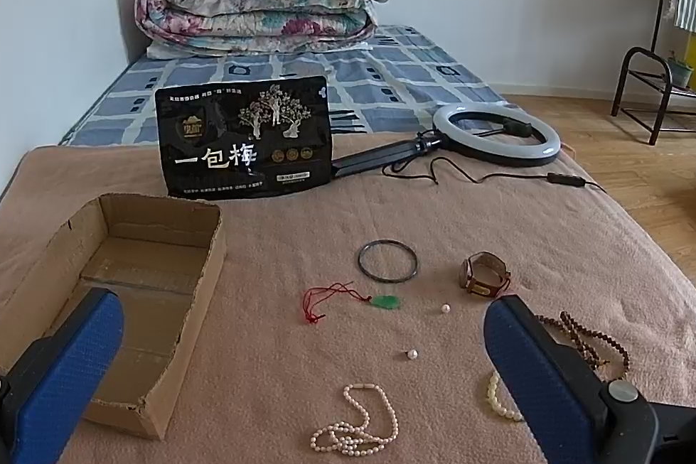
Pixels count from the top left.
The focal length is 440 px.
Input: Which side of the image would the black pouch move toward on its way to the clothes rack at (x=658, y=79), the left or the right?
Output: Right.
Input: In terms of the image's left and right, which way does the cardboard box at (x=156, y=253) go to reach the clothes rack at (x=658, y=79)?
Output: Right.
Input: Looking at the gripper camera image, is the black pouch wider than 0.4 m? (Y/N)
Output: N.
